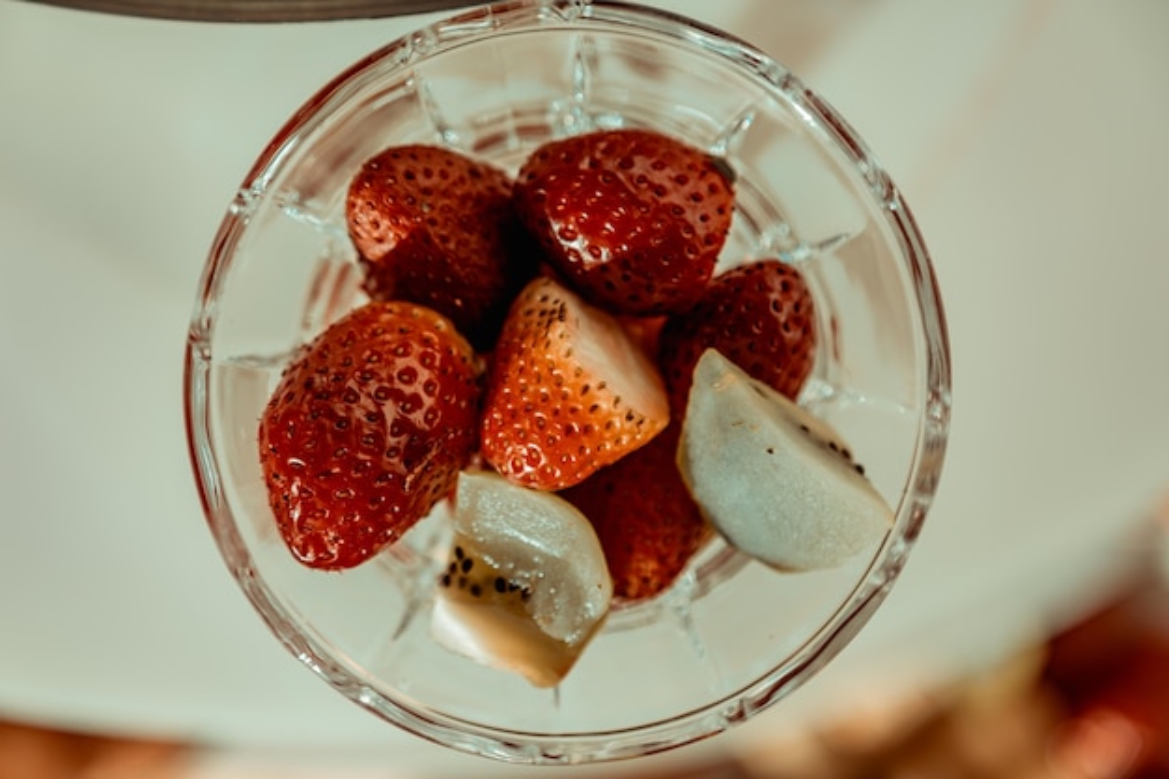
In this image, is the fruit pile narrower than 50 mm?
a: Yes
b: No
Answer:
b
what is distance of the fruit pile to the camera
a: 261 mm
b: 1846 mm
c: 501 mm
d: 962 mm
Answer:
a
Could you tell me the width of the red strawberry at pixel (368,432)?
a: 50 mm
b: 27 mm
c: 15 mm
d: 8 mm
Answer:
b
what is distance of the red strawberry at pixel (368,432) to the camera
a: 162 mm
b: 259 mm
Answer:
b
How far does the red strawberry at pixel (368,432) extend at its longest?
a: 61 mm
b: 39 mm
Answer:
b
